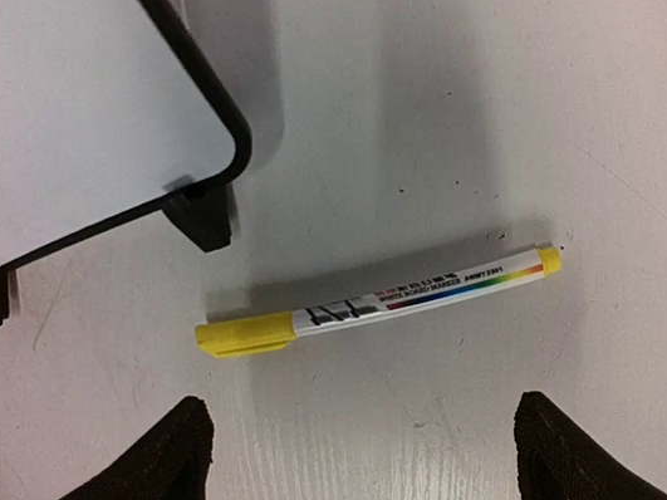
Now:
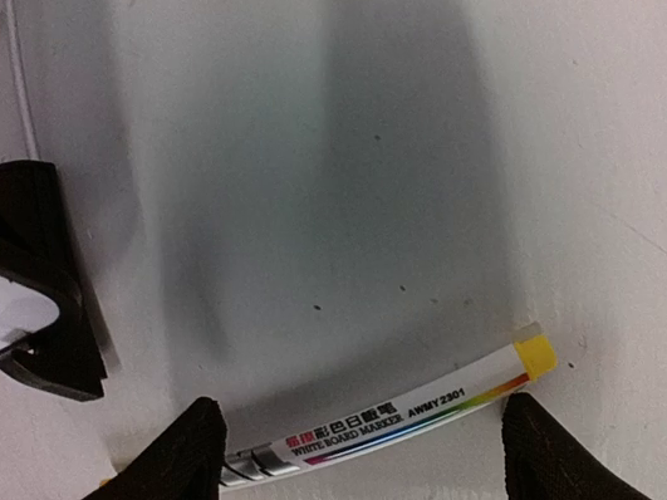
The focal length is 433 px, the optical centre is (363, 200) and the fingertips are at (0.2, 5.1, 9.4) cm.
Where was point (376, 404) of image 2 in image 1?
[443, 273]
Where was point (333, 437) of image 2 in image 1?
[411, 290]
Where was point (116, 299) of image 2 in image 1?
[250, 183]
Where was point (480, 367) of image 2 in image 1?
[513, 256]
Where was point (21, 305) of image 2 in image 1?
[206, 151]
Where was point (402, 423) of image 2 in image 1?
[460, 285]
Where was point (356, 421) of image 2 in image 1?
[428, 281]
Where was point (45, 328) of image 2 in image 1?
[208, 179]
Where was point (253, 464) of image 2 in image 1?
[346, 309]
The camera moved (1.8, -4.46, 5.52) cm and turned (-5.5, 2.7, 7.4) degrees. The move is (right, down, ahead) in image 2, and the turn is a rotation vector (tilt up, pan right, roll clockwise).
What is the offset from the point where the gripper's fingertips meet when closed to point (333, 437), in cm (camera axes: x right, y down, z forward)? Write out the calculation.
Same point in image 1: (411, 290)
Lens distortion: too large to triangulate
Depth: about 9.9 cm
Right of the camera: about -0.8 cm
Down from the camera: about 6.1 cm
Offset = (right, down, depth) - fingertips = (-0.8, 6.1, 9.9) - (0.2, 5.1, 9.4) = (-1.0, 1.0, 0.5) cm
If I closed now, would that point be between the fingertips? maybe
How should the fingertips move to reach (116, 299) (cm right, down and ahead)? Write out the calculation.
Same point in image 1: (250, 183)
Lens distortion: too large to triangulate
Depth: about 11.3 cm
Right of the camera: about -7.4 cm
Down from the camera: about 3.0 cm
Offset = (right, down, depth) - fingertips = (-7.4, 3.0, 11.3) - (0.2, 5.1, 9.4) = (-7.6, -2.1, 1.9) cm
If I closed now, would that point be between the fingertips? no
